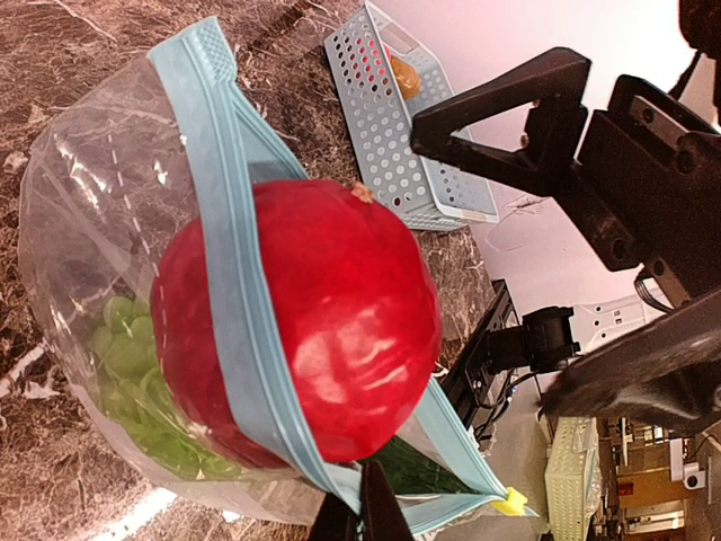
The point at 98,65 sits 0.210 metres from the camera.
In camera coordinates, the point at 589,35 has a depth of 0.485 metres.
From the lens, the point at 384,511 is about 0.067 metres away.
